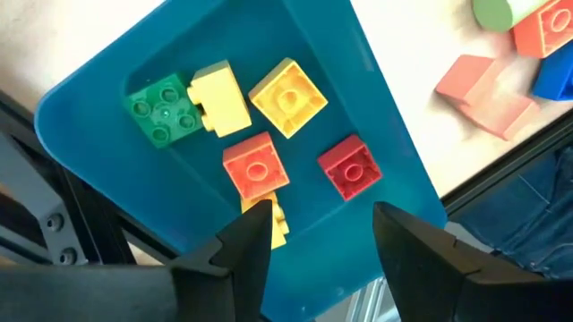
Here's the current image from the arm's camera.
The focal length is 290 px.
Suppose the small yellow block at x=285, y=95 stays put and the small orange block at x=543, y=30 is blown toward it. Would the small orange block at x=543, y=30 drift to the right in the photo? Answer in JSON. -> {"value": "no"}
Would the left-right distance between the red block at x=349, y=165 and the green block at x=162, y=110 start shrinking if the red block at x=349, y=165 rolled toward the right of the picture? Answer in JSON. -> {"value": "no"}
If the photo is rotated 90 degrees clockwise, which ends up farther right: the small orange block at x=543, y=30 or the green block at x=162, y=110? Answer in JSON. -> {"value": "the small orange block"}
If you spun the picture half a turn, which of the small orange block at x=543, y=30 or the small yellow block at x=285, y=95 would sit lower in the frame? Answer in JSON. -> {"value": "the small orange block"}
